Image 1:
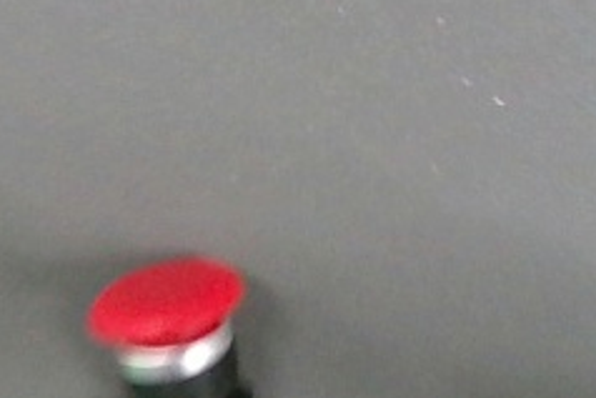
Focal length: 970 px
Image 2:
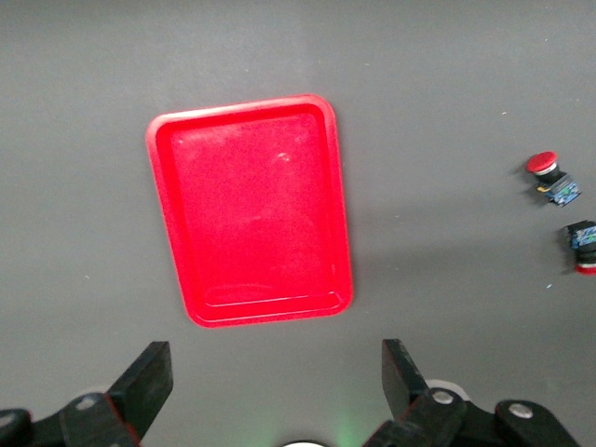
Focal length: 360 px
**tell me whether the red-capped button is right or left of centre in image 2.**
right

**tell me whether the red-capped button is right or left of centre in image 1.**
left

